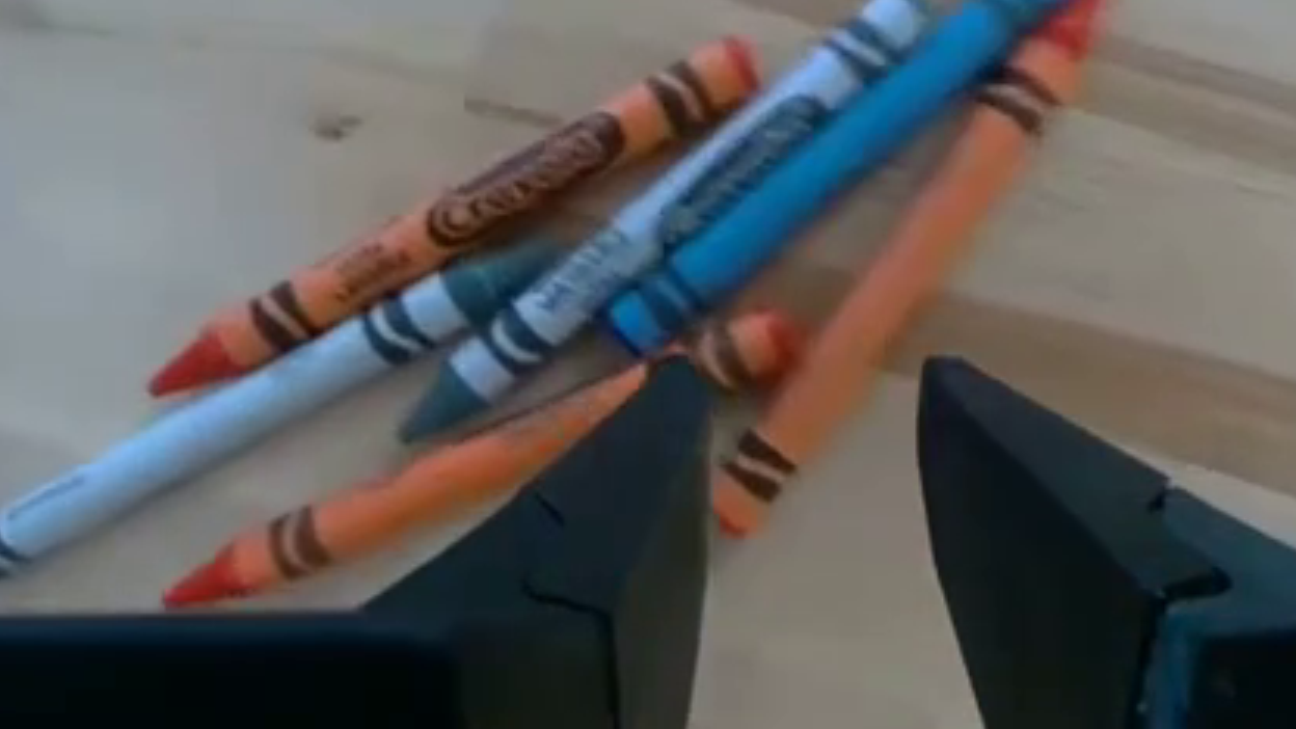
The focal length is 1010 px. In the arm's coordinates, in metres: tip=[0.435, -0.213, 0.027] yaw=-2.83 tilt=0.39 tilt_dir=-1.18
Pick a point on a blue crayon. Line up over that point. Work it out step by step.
Blue crayon: at (708, 269)
Going straight down, the gripper lands at: (818, 371)
Offset right in the image ≈ -0.014 m
Offset up in the image ≈ 0.014 m
Image right, in the arm's axes = (cos(yaw), sin(yaw)) = (cos(-2.83), sin(-2.83)) = (-0.952, -0.307)
Image up, in the arm's axes = (-sin(yaw), cos(yaw)) = (0.307, -0.952)
Move = offset right × image right + offset up × image up = -0.014 × (-0.952, -0.307) + 0.014 × (0.307, -0.952) = (0.018, -0.009) m
Target = tip + move = (0.435, -0.213) + (0.018, -0.009) = (0.453, -0.222) m
Distance to move = √(0.018² + (-0.009)²) = 0.02012 m
Lined up already (within 0.02 m)? 0.02012 ≥ 0.02, so no
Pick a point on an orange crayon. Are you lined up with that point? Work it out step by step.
Orange crayon: at (674, 104)
Going straight down, the gripper lands at: (818, 371)
Offset right in the image ≈ -0.020 m
Offset up in the image ≈ 0.036 m
Image right, in the arm's axes = (cos(yaw), sin(yaw)) = (cos(-2.83), sin(-2.83)) = (-0.952, -0.307)
Image up, in the arm's axes = (-sin(yaw), cos(yaw)) = (0.307, -0.952)
Move = offset right × image right + offset up × image up = -0.020 × (-0.952, -0.307) + 0.036 × (0.307, -0.952) = (0.030, -0.028) m
Target = tip + move = (0.435, -0.213) + (0.030, -0.028) = (0.465, -0.241) m
Distance to move = √(0.030² + (-0.028)²) = 0.041 m
Lined up (within 0.02 m)? 0.041 ≥ 0.02, so no
